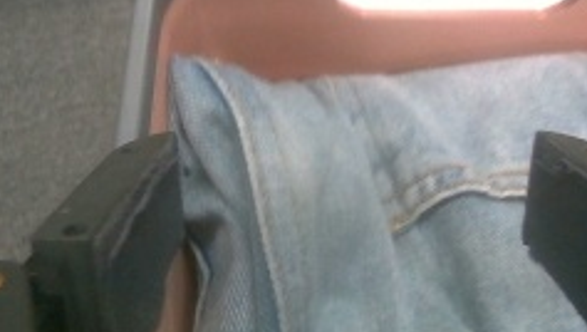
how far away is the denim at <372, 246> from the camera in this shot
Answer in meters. Depth: 0.138 meters.
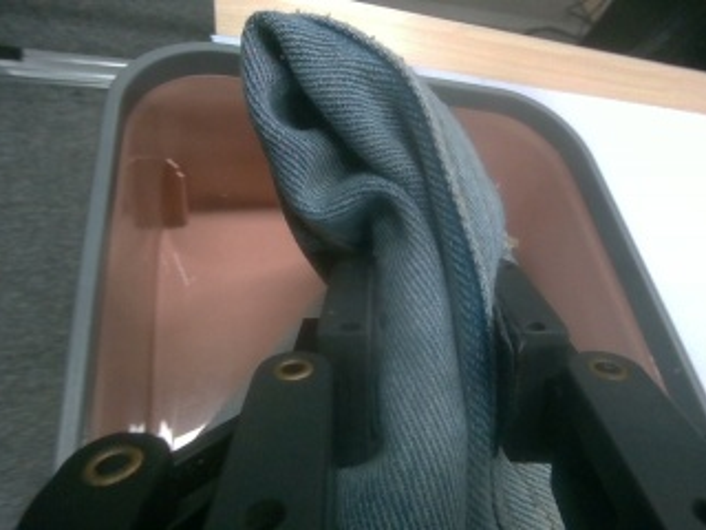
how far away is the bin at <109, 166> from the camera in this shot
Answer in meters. Depth: 0.145 meters.
